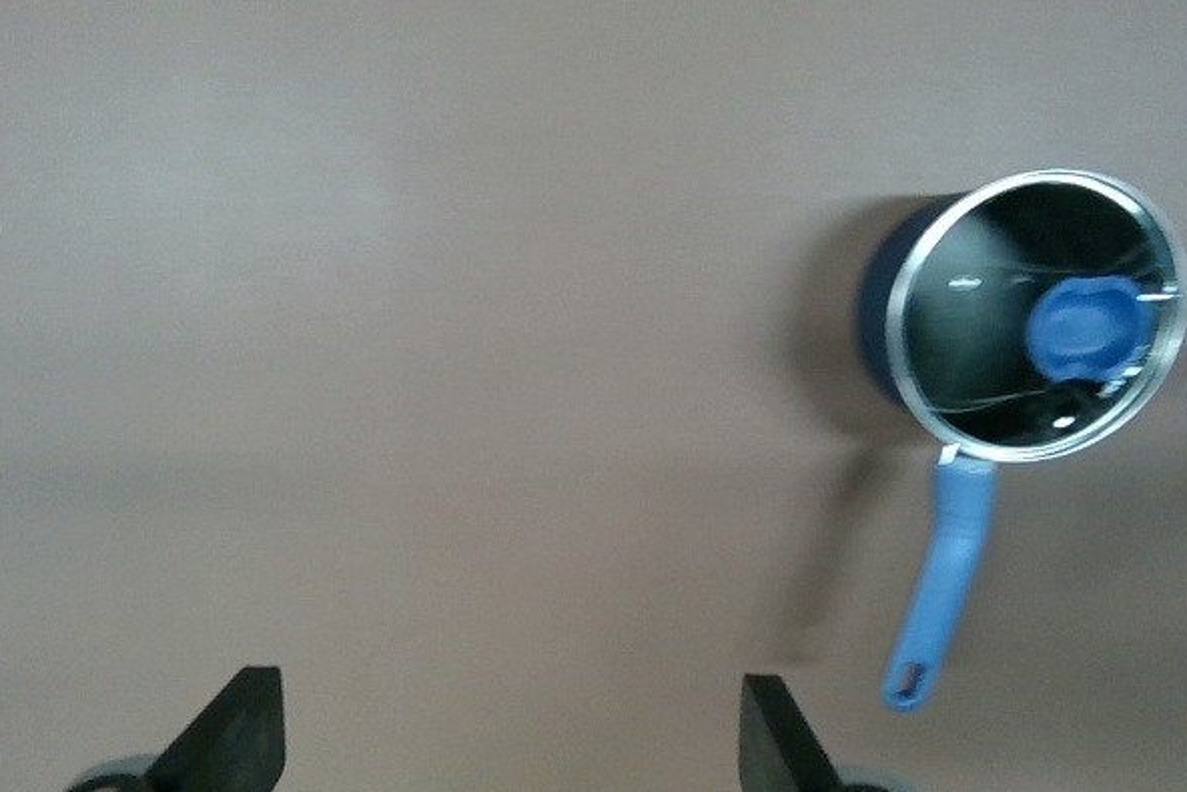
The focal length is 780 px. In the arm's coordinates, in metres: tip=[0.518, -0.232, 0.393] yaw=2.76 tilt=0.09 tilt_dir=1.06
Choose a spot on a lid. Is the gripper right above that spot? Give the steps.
Lid: pixel (1033, 323)
Spot straight below the gripper: (553, 409)
Offset right in the image: about 0.259 m
Offset up in the image: about 0.064 m
Image right, in the arm's axes = (cos(yaw), sin(yaw)) = (cos(2.76), sin(2.76)) = (-0.928, 0.372)
Image up, in the arm's axes = (-sin(yaw), cos(yaw)) = (-0.372, -0.928)
Move = offset right * image right + offset up * image up = 0.259 * (-0.928, 0.372) + 0.064 * (-0.372, -0.928) = (-0.264, 0.037) m
Target = tip + move = (0.518, -0.232) + (-0.264, 0.037) = (0.254, -0.195) m
Distance to move = sqrt((-0.264)^2 + 0.037^2) = 0.267 m
Lined up (within 0.02 m)? 0.267 >= 0.02, so no
